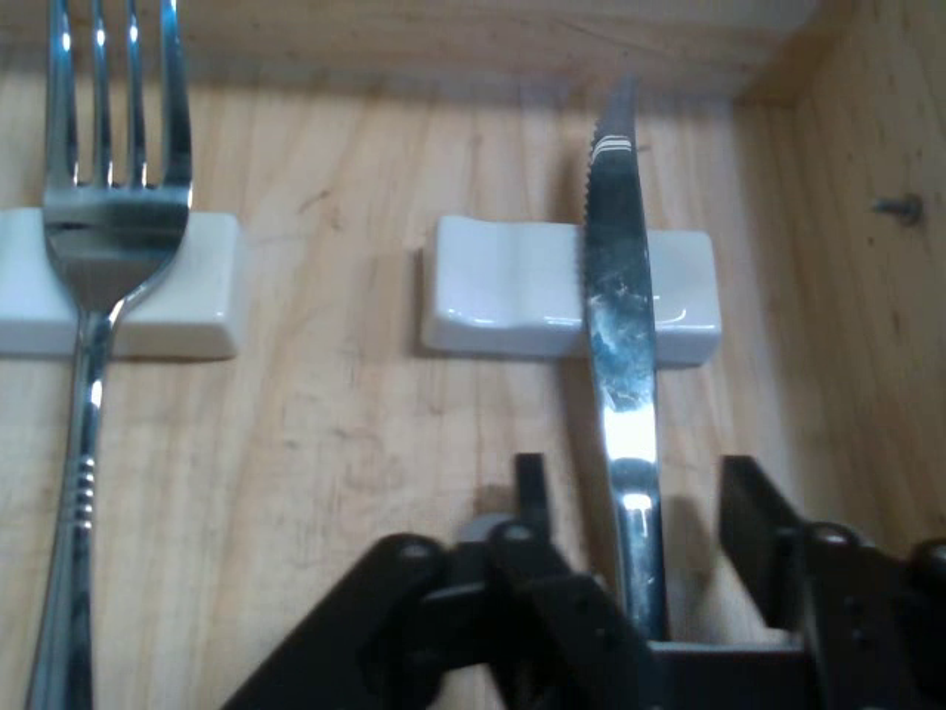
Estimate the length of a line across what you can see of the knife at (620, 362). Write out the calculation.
True span ≈ 1.5 cm
Edge pixels: (591, 364), (655, 360)
Apparent span = √((655 − 591)² + (364 − 360)²) = 64 px
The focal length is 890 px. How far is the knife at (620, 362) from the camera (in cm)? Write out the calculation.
Depth = focal length × true span ÷ apparent span = 890 × 1.5 ÷ 64 = 20.9 cm
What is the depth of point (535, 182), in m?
0.257
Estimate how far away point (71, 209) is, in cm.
20.3
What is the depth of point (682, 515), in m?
0.214
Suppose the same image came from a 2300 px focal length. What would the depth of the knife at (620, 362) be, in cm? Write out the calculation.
Depth = focal length × true span ÷ apparent span = 2300 × 1.5 ÷ 64 = 53.9 cm
